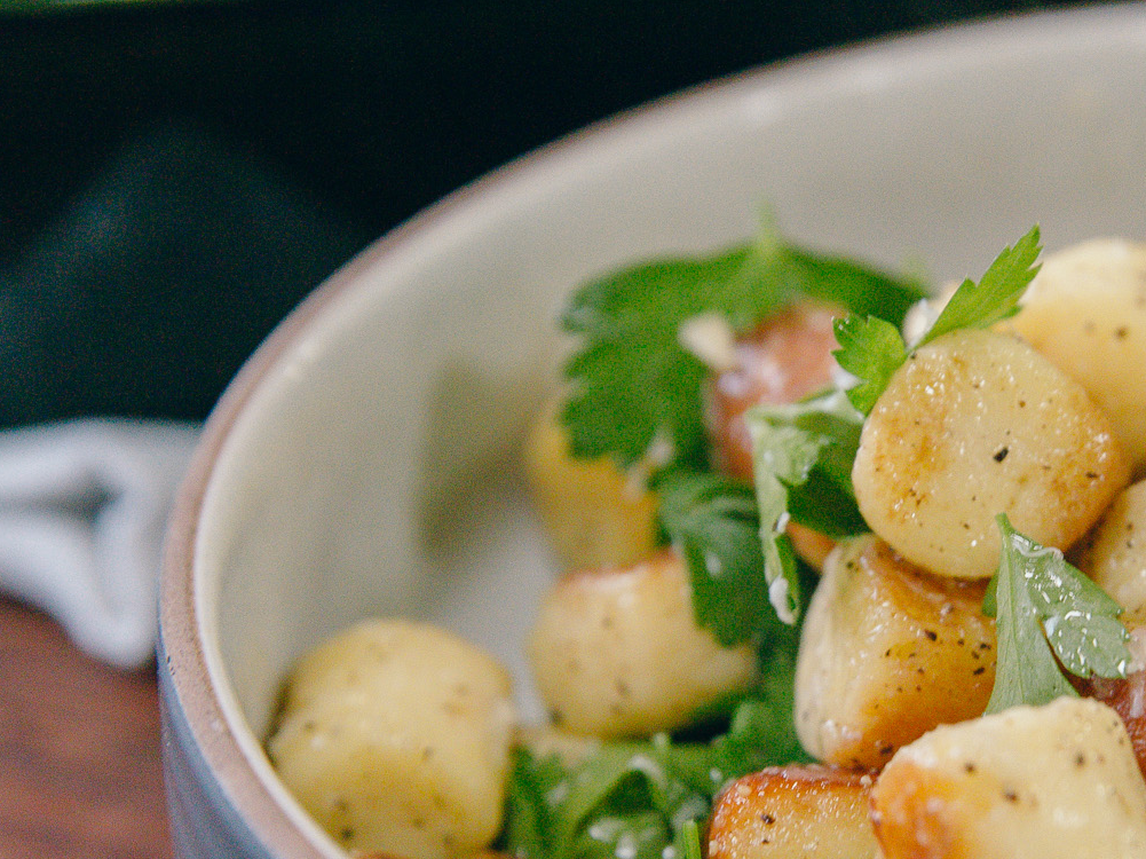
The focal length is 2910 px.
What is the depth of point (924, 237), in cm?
29.9
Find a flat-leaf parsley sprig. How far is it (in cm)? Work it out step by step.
Pixel: (839, 414)
Endpoints: (763, 570), (1034, 227)
Apparent size = sqrt((1034 - 763)**2 + (570 - 227)**2) = 437 px
Real size ~ 3.5 cm
Depth = focal length * real size / apparent size = 2910 * 3.5 / 437 = 23.3 cm
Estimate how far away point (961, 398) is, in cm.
22.1
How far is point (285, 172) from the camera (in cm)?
31.7
